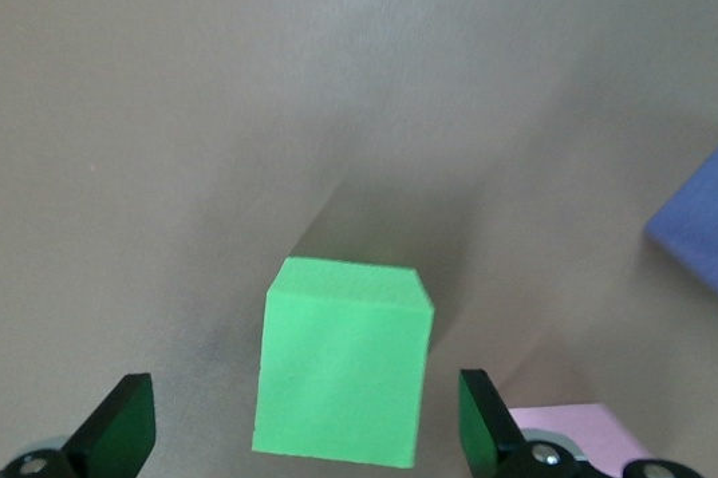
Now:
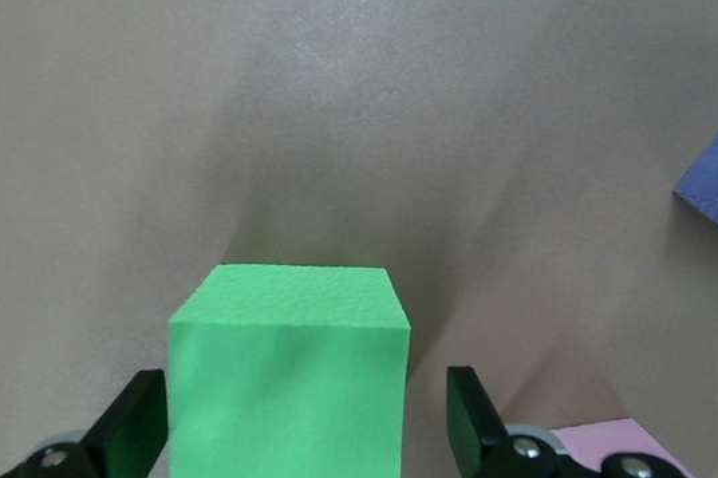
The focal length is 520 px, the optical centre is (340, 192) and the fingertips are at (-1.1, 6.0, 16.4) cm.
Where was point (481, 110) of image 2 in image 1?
[497, 155]
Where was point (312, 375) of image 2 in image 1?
[360, 340]
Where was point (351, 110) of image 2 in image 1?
[397, 148]
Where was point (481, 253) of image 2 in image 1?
[488, 264]
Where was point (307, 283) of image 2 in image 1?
[357, 275]
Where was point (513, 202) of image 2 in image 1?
[516, 227]
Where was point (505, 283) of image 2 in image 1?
[506, 288]
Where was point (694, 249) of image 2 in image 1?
[656, 274]
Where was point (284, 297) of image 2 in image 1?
[342, 285]
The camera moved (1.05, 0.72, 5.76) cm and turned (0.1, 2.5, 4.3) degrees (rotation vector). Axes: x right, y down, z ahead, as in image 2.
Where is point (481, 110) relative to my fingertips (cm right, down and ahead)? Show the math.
In image 1: (497, 155)
Lens distortion: small
Without the rotation = (497, 155) rotated by (-0.1, -2.5, -4.3) degrees = (469, 146)
Disparity in y = 146 - 110 = 36 px
Pixels from centre = 146 - 192 = -46 px
Depth = (focal length * move down - pixels from centre * move ahead) / disparity = (520 * 0.72 - (-46) * 5.76) / 36 = (374.4 - (-264.96)) / 36 = 639.36 / 36 = 17.8 cm
Right of the camera = (x - centre x) * depth / focal length = (481 - 340) * 17.8 / 520 = 4.8 cm
Down from the camera = (y - centre y) * depth / focal length = (110 - 192) * 17.8 / 520 = -2.8 cm
Offset = (right, down, depth) - fingertips = (4.8, -2.8, 17.8) - (-1.1, 6.0, 16.4) = (5.9, -8.8, 1.4) cm
Between the fingers? no
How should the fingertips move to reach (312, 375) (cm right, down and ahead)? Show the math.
In image 1: (360, 340)
Lens distortion: small
Without the rotation = (360, 340) rotated by (-0.1, -2.5, -4.3) degrees = (348, 340)
Disparity in x = 348 - 312 = 36 px
Pixels from centre = 348 - 340 = 8 px
Depth = (focal length * move right - pixels from centre * move ahead) / disparity = (520 * 1.05 - 8 * 5.76) / 36 = (546 - 46.08) / 36 = 499.92 / 36 = 13.9 cm
Right of the camera = (x - centre x) * depth / focal length = (312 - 340) * 13.9 / 520 = -0.7 cm
Down from the camera = (y - centre y) * depth / focal length = (375 - 192) * 13.9 / 520 = 4.9 cm
Offset = (right, down, depth) - fingertips = (-0.7, 4.9, 13.9) - (-1.1, 6.0, 16.4) = (0.4, -1.1, -2.5) cm
Between the fingers? maybe
